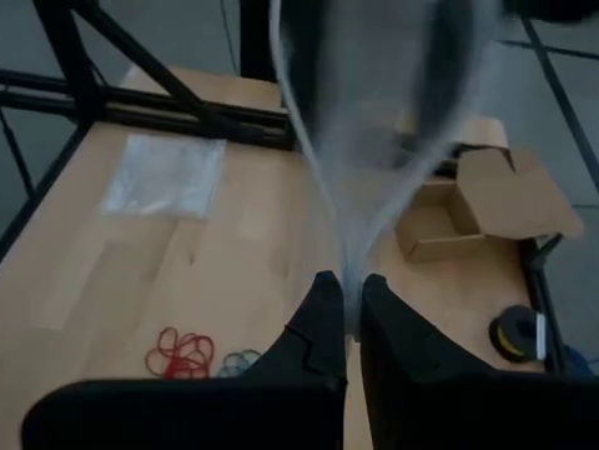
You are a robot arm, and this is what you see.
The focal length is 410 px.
How far back from the lens is the surface at <100, 251>? Roughly is fine. Spell it out.
=> Five hundred fifty millimetres
How far back from the lens is the surface at <202, 49>? Roughly is fine. Spell it out.
=> Two thousand thirty-five millimetres
How far back from the lens is the surface at <499, 225>? Roughly is fine. Spell it out.
=> Five hundred fifty-seven millimetres
